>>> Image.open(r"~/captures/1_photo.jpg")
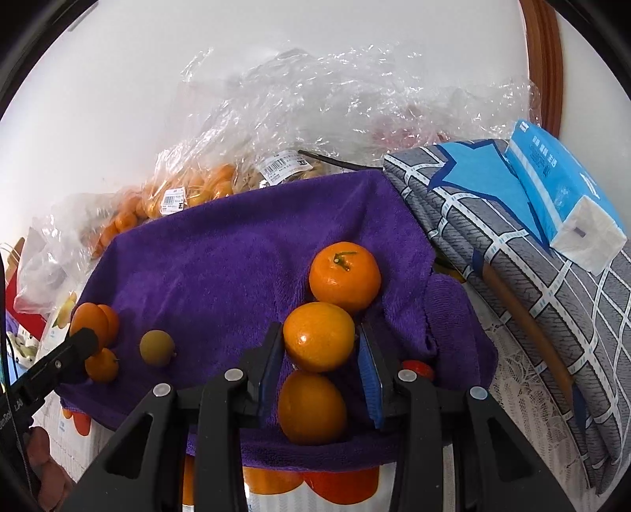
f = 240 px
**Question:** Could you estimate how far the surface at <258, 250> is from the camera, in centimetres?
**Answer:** 19.9

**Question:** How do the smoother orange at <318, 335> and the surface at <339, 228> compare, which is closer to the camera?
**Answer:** smoother orange at <318, 335>

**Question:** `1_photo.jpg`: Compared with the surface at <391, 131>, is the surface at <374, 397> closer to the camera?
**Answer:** yes

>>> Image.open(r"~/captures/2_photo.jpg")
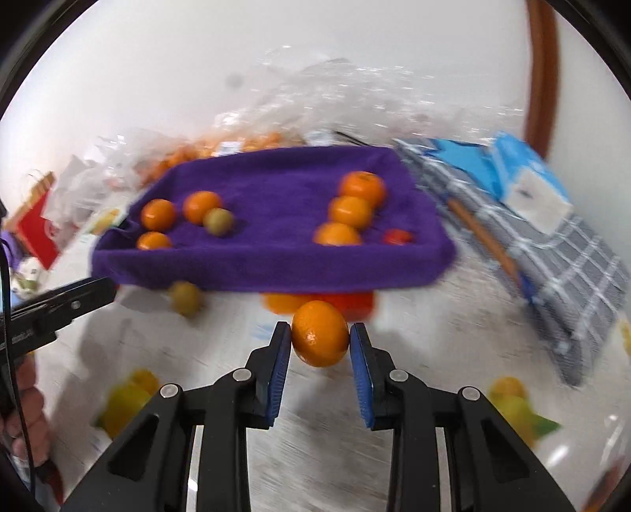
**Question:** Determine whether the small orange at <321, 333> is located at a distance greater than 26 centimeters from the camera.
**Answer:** no

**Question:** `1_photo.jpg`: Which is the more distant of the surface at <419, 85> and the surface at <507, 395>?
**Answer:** surface at <419, 85>

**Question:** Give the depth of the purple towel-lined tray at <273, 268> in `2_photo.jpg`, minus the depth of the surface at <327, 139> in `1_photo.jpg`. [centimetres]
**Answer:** -8.7

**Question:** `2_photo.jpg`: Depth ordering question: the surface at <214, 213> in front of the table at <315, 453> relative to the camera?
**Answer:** no

